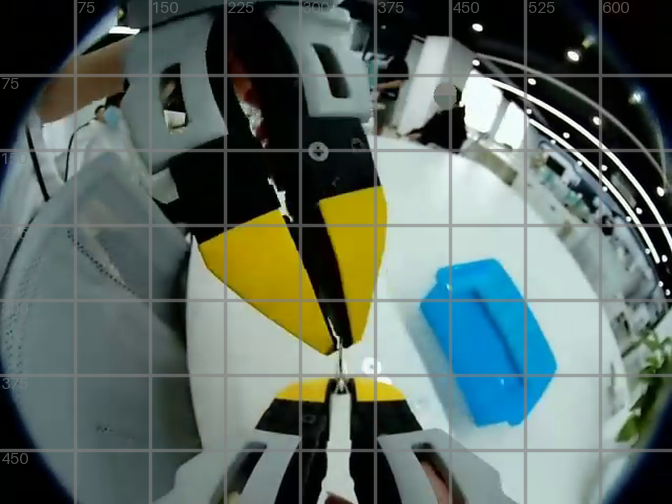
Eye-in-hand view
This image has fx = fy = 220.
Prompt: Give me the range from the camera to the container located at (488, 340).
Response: 21.2 cm

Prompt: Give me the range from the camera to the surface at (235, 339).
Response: 16.9 cm

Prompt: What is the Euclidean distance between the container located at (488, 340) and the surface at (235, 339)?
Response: 27.1 cm

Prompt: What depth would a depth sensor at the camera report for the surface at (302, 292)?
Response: 6.5 cm

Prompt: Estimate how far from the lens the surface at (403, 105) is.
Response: 298.7 cm

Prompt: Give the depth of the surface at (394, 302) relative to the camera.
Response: 22.8 cm

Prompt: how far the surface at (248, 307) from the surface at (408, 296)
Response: 16.8 cm

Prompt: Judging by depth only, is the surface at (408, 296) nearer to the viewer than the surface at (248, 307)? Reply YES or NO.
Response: NO

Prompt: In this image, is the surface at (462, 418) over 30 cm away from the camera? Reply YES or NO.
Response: NO

